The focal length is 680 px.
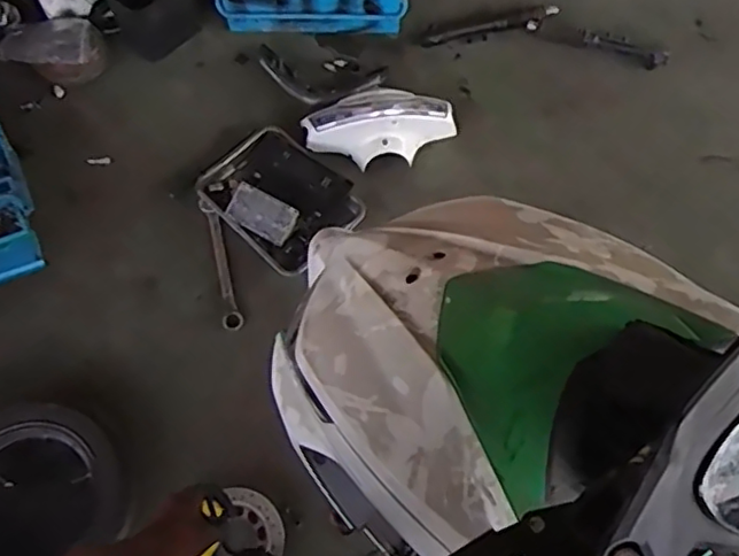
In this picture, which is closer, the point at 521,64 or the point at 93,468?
the point at 93,468

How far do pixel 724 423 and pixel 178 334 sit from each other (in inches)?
58.66

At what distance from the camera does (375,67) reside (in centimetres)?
201.1

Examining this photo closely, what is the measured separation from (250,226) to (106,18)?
804mm

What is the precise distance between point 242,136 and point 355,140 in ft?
1.148

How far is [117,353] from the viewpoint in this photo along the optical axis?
1719 mm

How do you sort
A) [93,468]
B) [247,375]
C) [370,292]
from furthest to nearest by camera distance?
[247,375], [93,468], [370,292]

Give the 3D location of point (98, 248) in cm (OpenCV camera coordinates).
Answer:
(-71.2, -7.7, 177.7)

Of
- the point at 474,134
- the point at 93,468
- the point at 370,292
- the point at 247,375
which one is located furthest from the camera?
the point at 474,134

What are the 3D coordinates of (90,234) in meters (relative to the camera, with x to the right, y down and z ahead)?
(-0.741, -0.114, 1.795)

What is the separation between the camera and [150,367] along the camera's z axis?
1.720 metres

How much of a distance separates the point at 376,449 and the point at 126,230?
1.351 metres

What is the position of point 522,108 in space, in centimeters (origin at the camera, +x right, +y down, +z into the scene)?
(43.8, -48.4, 193.6)

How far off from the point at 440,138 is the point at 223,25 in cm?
75.0

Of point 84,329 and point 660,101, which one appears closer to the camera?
point 84,329

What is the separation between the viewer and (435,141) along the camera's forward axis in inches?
73.92

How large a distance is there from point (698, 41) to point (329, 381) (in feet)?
6.033

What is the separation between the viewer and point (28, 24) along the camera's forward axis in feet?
6.665

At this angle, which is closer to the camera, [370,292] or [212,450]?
[370,292]

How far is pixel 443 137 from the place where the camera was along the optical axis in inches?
73.81

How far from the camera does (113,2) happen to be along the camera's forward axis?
6.171 feet

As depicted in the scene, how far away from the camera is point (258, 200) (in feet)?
5.702

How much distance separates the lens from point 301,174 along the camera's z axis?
5.972 feet
